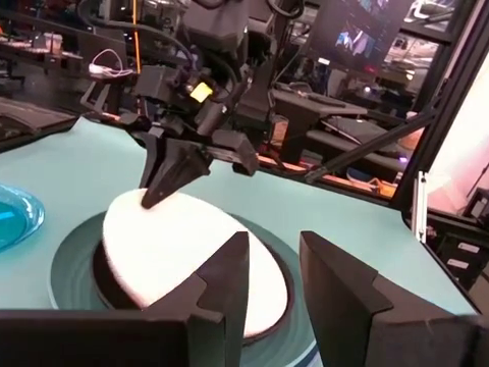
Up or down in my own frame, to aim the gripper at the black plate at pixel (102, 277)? down
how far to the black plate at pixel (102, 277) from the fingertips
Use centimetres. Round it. 22cm
